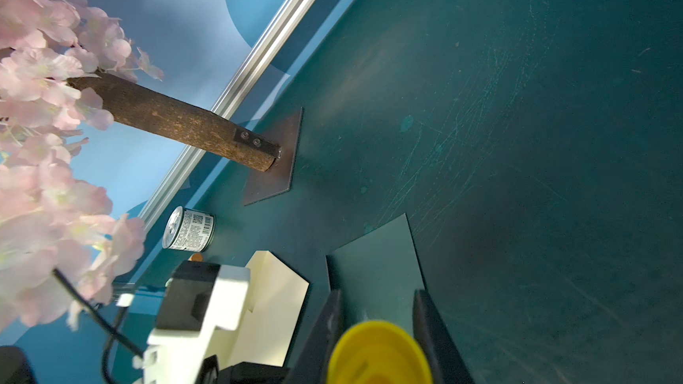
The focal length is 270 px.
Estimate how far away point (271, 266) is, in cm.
37.2
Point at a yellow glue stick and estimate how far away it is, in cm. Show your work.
Location: (379, 362)
Endpoints: (328, 365), (428, 365)
Size in pixels = 428 - 328 = 100 px
Real size ~ 2.5 cm
Distance = focal length * real size / size in pixels = 270 * 2.5 / 100 = 6.8 cm
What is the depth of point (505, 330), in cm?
18.1
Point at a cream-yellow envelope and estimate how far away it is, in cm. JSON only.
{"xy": [273, 305], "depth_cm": 33.8}
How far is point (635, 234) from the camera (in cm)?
15.9
